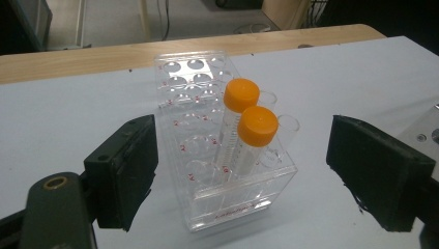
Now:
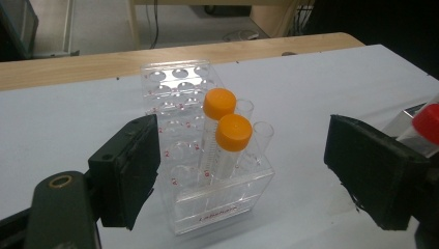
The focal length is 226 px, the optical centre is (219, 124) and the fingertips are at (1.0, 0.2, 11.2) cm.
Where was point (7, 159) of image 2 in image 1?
[21, 151]
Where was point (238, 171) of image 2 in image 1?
[258, 168]
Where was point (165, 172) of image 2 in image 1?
[179, 167]
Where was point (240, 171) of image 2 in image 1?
[260, 168]
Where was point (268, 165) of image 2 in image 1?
[290, 162]
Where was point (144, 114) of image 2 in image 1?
[157, 107]
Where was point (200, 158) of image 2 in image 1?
[217, 153]
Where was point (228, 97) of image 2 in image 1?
[251, 87]
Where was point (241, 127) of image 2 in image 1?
[267, 119]
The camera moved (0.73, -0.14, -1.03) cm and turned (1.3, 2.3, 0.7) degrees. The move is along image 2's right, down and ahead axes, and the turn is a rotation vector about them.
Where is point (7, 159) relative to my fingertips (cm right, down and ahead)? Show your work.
Match in image 1: (21, 151)
Lens distortion: small
Corrected for the turn = (21, 151) rotated by (-1.3, -2.3, -0.7) degrees = (4, 160)
Shift in x = 4 − 7 = -3 px, too small to triangulate
Estimated depth ≈ 22.3 cm
Right of the camera ≈ -21.1 cm
Down from the camera ≈ 3.5 cm
Offset = (right, down, depth) − fingertips = (-21.1, 3.5, 22.3) − (1.0, 0.2, 11.2) = (-22.1, 3.3, 11.1) cm
Would closing now pinch that exact spot? no
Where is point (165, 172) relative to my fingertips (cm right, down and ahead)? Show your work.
Match in image 1: (179, 167)
Lens distortion: small
Corrected for the turn = (179, 167) rotated by (-1.3, -2.3, -0.7) degrees = (170, 173)
Shift in x = 170 − 165 = 5 px, too small to triangulate
Estimated depth ≈ 16.3 cm
Right of the camera = (x − centre x) × depth ÷ focal length = (165 − 219) × 16.3 ÷ 226 = -3.9 cm
Down from the camera = (y − centre y) × depth ÷ focal length = (172 − 124) × 16.3 ÷ 226 = 3.5 cm
Offset = (right, down, depth) − fingertips = (-3.9, 3.5, 16.3) − (1.0, 0.2, 11.2) = (-4.9, 3.3, 5.1) cm
Would closing now pinch that exact spot? no
